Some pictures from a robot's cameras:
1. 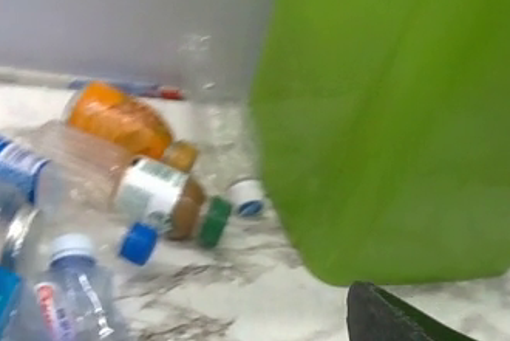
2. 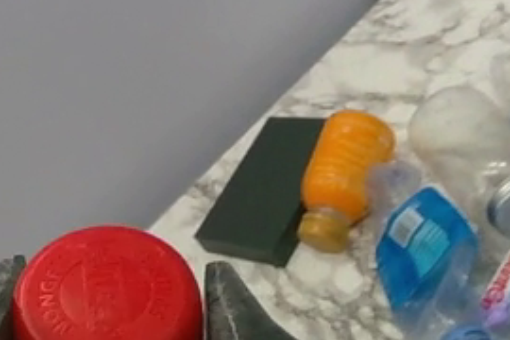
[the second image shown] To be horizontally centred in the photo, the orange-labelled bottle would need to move left.
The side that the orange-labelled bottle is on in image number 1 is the left.
